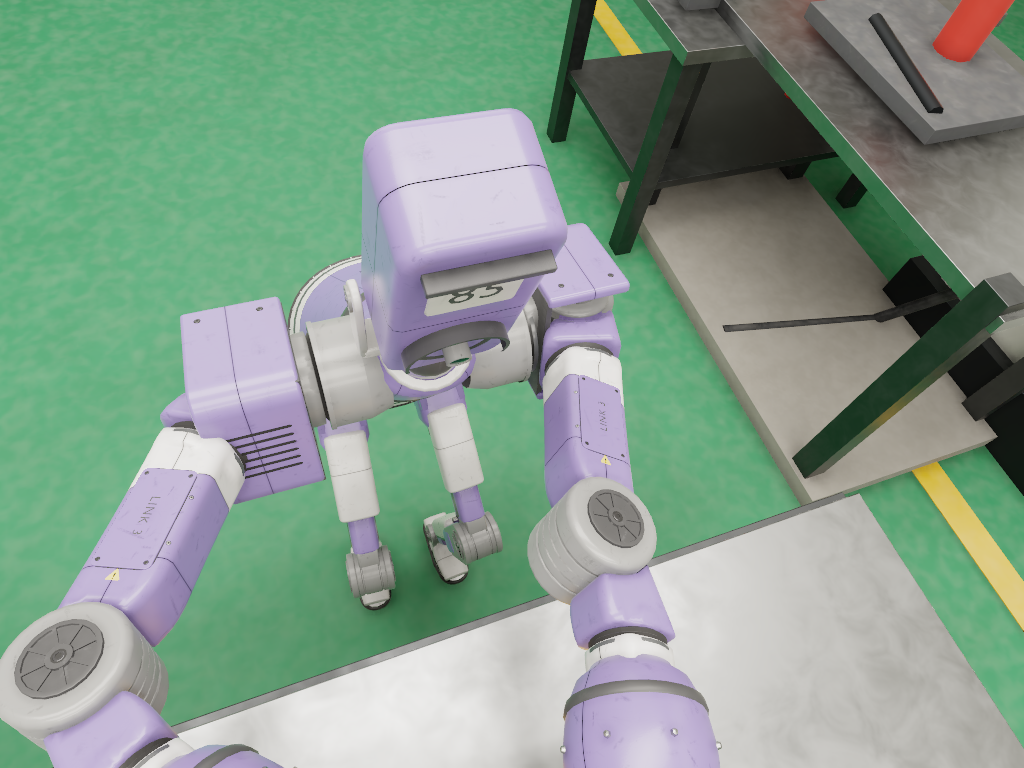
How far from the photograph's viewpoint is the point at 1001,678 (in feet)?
5.771

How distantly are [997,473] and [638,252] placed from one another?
1.317 m

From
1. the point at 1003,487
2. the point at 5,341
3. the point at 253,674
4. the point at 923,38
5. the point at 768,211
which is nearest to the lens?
the point at 253,674

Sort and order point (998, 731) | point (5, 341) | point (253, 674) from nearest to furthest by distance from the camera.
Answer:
1. point (998, 731)
2. point (253, 674)
3. point (5, 341)

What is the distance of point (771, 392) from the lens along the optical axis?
2.077m

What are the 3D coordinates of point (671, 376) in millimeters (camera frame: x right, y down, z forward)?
(501, -24, 2139)

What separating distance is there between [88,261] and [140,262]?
0.151m

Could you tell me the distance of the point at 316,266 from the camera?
2202mm

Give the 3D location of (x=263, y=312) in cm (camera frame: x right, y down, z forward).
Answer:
(-25.7, -7.4, 70.5)

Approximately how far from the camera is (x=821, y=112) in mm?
1573

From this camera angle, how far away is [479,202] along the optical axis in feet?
1.408

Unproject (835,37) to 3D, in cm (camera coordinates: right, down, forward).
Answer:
(79.2, -84.8, 166.8)

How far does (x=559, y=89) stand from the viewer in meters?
2.482

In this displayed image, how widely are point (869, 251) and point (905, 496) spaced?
3.287 feet

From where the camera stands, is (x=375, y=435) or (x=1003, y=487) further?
(x=1003, y=487)

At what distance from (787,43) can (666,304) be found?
33.28 inches

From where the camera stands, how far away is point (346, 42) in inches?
111.85

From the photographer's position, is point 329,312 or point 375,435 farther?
point 375,435

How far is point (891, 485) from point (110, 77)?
3.056m

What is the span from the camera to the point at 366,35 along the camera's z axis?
2883 mm

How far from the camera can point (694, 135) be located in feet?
7.514

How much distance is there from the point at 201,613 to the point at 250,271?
41.62 inches

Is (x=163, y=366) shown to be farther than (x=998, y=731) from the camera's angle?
Yes
